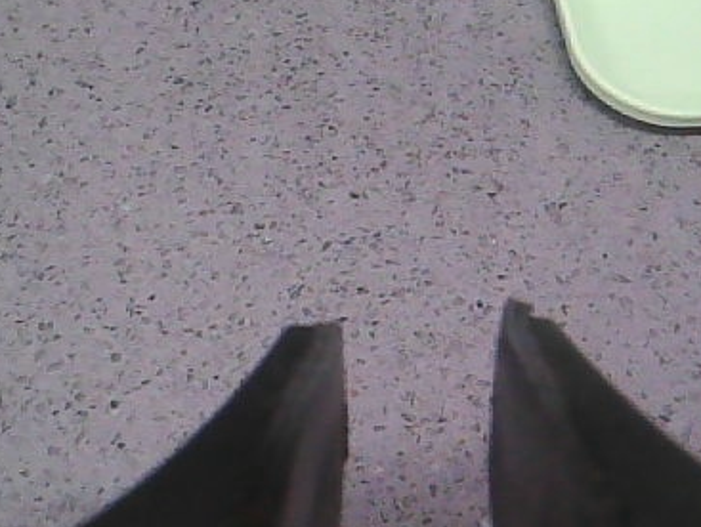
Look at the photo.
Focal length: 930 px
Query: Can you tell me whether the spot at pixel (625, 174) or the spot at pixel (453, 451) is closer to the camera?
Result: The spot at pixel (453, 451)
Query: Which is the closer of the two, the spot at pixel (149, 312) or the spot at pixel (146, 73)?
Result: The spot at pixel (149, 312)
Query: So is the spot at pixel (585, 252) further from the camera than 160 millimetres, would you say? Reply YES or NO.
Result: YES
Query: Between the spot at pixel (625, 174) and the spot at pixel (146, 73), how far is it?
Result: About 165 millimetres
Query: In this picture, how far from the camera is the spot at pixel (631, 77)?
Result: About 325 millimetres
Query: The spot at pixel (335, 113) is less than 200 millimetres from camera, true? Reply YES or NO.
Result: NO
Query: What distance is there between the spot at pixel (453, 451) and the spot at pixel (335, 113)?
Result: About 120 millimetres
Query: Please estimate how far the spot at pixel (631, 77) lies from the spot at pixel (585, 252).
Result: About 77 millimetres
